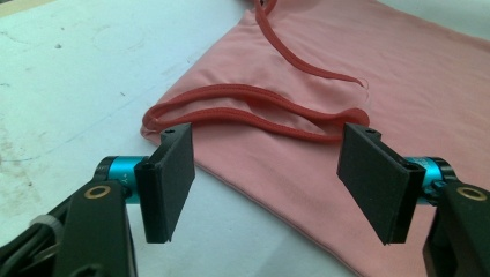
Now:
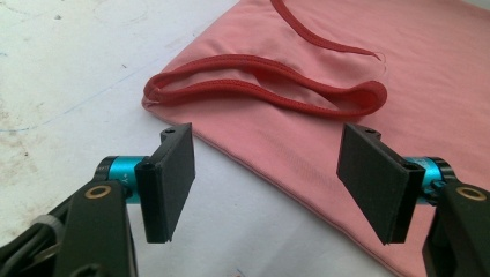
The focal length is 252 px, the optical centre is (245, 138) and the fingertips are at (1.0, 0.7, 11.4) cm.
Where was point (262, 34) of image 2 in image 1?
[253, 63]
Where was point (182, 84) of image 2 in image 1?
[178, 113]
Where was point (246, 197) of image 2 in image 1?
[240, 222]
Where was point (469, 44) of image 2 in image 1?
[446, 66]
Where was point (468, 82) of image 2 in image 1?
[445, 103]
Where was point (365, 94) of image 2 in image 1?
[349, 120]
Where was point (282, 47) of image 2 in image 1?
[272, 76]
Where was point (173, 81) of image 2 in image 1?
[170, 110]
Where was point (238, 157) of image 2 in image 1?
[232, 183]
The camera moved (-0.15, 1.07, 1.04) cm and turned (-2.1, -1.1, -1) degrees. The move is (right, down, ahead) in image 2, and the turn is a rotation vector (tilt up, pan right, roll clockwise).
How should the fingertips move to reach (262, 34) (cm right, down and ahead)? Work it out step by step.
In image 1: (253, 63)
Lens distortion: small
With the camera's turn undone = (253, 63) rotated by (2.1, 1.1, 1) degrees = (259, 53)
Shift in y = 53 − 34 = 19 px
Pixels from centre = 53 − 138 = -85 px
Depth = (focal length × move down − pixels from centre × move ahead) / shift = (252 × 1.07 − (-85) × 1.04) / 19 = (269.64 − (-88.4)) / 19 = 358.04 / 19 = 18.8 cm
Right of the camera = (x − centre x) × depth / focal length = (262 − 245) × 18.8 / 252 = 1.3 cm
Down from the camera = (y − centre y) × depth / focal length = (34 − 138) × 18.8 / 252 = -7.8 cm
Offset = (right, down, depth) − fingertips = (1.3, -7.8, 18.8) − (1.0, 0.7, 11.4) = (0.3, -8.5, 7.4) cm
Between the fingers? no
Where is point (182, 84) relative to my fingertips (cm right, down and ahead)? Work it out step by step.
In image 1: (178, 113)
Lens distortion: small
With the camera's turn undone = (178, 113) rotated by (2.1, 1.1, 1) degrees = (183, 103)
Shift in y = 103 − 84 = 19 px
Pixels from centre = 103 − 138 = -35 px
Depth = (focal length × move down − pixels from centre × move ahead) / shift = (252 × 1.07 − (-35) × 1.04) / 19 = (269.64 − (-36.4)) / 19 = 306.04 / 19 = 16.1 cm
Right of the camera = (x − centre x) × depth / focal length = (182 − 245) × 16.1 / 252 = -4.0 cm
Down from the camera = (y − centre y) × depth / focal length = (84 − 138) × 16.1 / 252 = -3.5 cm
Offset = (right, down, depth) − fingertips = (-4.0, -3.5, 16.1) − (1.0, 0.7, 11.4) = (-5.0, -4.2, 4.7) cm
Between the fingers? no
